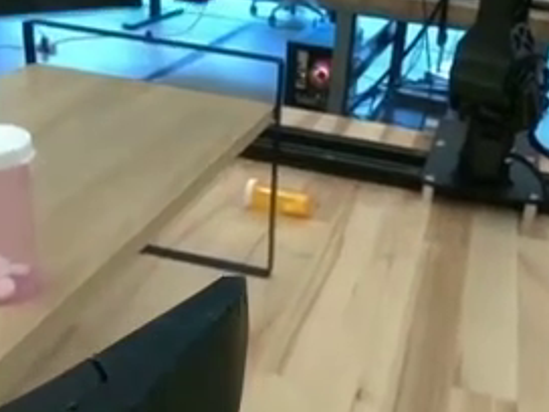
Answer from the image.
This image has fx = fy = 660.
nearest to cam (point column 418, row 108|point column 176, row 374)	Point column 176, row 374
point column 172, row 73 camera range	349.7 cm
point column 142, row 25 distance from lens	400.9 cm
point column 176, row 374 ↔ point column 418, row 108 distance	271.1 cm
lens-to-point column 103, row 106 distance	44.5 cm
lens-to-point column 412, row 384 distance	43.4 cm
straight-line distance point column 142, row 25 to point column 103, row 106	376.9 cm
